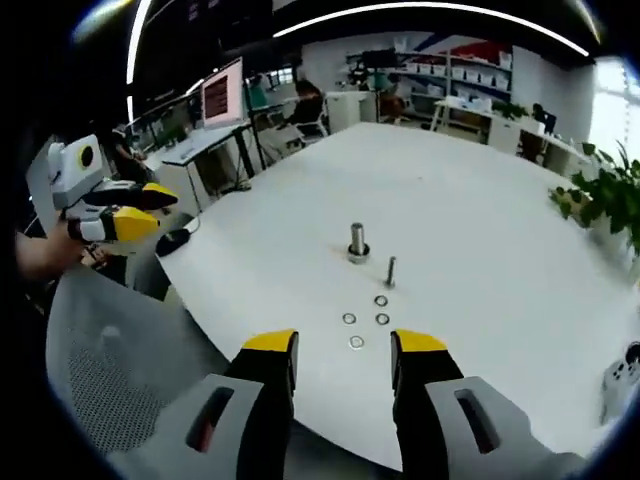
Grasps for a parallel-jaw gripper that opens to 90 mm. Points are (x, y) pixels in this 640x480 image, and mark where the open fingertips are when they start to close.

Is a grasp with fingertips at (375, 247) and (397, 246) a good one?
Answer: No

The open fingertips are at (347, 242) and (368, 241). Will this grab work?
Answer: Yes

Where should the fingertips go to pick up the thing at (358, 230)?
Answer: [[344, 242], [371, 240]]

